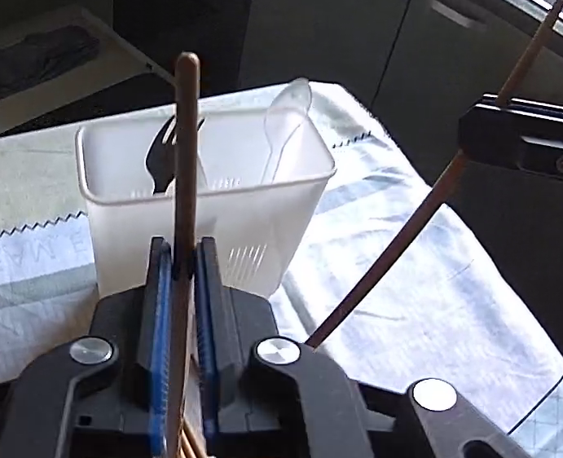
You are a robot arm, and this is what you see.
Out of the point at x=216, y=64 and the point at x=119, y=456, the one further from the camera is the point at x=216, y=64.
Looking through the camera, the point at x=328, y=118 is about 57.4 centimetres away.
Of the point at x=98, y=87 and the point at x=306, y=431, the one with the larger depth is the point at x=98, y=87.
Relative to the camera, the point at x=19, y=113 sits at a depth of 142.6 centimetres.
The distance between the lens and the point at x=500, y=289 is 47.1 centimetres.
